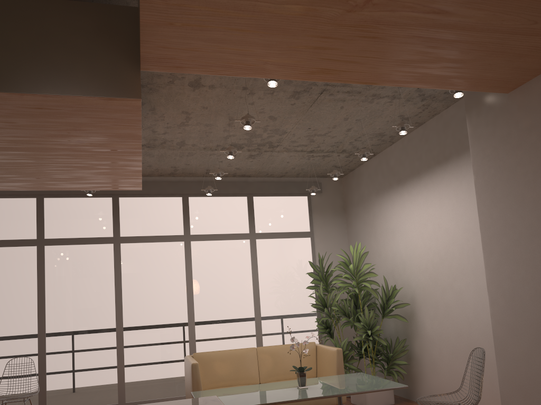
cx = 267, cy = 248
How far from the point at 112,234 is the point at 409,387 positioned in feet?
15.2

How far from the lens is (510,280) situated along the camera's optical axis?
344cm

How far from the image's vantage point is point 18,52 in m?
2.56

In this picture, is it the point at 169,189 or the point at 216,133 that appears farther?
the point at 169,189

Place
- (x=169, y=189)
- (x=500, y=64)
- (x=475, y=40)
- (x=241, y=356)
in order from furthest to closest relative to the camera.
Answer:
(x=169, y=189) → (x=241, y=356) → (x=500, y=64) → (x=475, y=40)

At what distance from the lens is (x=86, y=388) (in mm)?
6454

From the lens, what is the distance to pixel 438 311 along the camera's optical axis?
546 cm

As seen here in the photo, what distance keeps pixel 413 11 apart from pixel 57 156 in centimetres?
269

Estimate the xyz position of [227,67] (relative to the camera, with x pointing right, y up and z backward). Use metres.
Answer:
(-0.23, 1.07, -2.76)

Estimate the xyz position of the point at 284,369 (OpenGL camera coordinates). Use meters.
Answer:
(0.22, -1.55, -5.89)

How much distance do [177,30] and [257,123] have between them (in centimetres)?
292

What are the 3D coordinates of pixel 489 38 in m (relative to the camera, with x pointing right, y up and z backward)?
(1.25, 1.18, -2.62)

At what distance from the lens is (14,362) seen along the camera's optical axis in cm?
607

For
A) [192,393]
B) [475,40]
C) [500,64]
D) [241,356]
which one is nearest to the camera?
[475,40]

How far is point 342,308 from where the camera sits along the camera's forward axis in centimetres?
608

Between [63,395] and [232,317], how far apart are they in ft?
8.38

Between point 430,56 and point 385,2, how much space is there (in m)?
0.68

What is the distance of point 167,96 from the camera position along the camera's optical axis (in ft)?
14.5

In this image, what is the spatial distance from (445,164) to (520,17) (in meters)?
2.89

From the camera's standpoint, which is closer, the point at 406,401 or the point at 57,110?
the point at 57,110

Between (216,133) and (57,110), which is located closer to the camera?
(57,110)

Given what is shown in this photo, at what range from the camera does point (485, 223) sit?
367 cm

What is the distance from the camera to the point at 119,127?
10.2 ft
